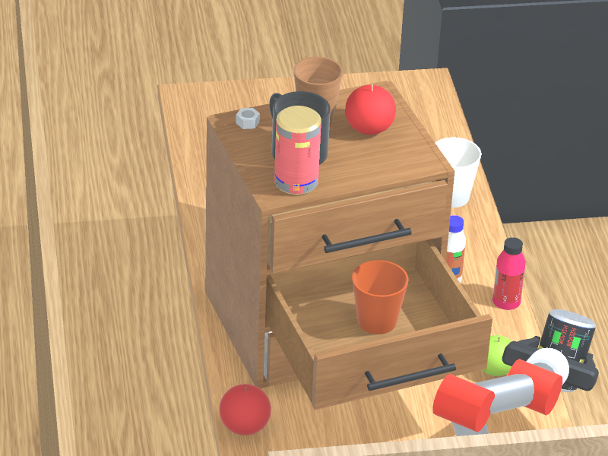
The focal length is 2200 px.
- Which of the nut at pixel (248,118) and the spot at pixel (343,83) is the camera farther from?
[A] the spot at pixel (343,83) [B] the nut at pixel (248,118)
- A
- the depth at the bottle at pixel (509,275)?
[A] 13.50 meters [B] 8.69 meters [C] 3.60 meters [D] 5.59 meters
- C
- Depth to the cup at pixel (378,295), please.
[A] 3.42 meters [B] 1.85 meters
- A
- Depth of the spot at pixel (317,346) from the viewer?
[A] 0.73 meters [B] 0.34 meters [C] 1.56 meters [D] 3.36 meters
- D
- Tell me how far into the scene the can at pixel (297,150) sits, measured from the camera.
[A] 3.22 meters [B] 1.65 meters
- A
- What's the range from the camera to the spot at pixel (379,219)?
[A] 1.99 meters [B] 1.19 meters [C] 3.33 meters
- C
